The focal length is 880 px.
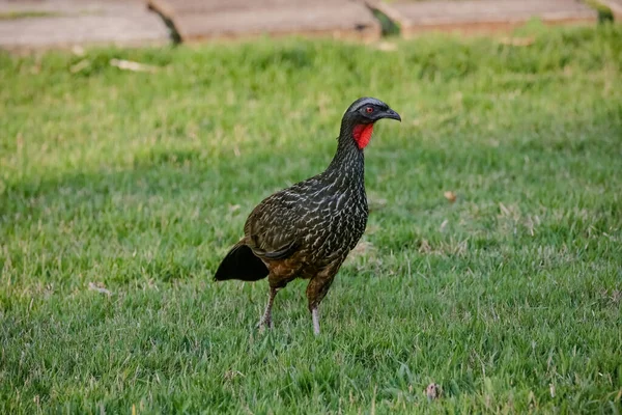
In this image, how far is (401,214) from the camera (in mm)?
6961

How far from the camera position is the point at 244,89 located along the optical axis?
32.9 ft

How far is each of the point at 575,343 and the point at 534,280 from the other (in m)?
1.06

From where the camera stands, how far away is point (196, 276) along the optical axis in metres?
6.01

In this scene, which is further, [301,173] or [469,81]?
[469,81]

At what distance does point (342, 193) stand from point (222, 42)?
6.17 meters

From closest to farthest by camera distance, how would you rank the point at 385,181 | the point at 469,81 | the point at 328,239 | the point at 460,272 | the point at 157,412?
1. the point at 157,412
2. the point at 328,239
3. the point at 460,272
4. the point at 385,181
5. the point at 469,81

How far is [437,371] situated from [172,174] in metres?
4.20

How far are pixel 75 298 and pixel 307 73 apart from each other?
5.36 meters

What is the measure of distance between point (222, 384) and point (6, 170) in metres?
4.47

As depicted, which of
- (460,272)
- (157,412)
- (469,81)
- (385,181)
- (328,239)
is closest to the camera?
(157,412)

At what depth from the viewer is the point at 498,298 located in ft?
17.5

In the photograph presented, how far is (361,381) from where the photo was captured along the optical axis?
14.5 ft

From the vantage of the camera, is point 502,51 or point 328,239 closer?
point 328,239

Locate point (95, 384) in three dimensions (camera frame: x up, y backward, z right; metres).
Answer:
(-0.86, -4.32, -1.05)

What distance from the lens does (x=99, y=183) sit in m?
7.81

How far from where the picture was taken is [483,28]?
11391 mm

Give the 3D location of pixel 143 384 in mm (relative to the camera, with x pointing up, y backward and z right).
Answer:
(-886, -4422, -839)

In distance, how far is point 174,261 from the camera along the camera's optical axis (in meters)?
6.16

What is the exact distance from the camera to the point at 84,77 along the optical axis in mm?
10328

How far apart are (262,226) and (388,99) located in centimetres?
463

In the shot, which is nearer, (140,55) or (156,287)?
(156,287)

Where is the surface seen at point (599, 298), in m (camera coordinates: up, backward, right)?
(-0.54, -5.21, 1.71)
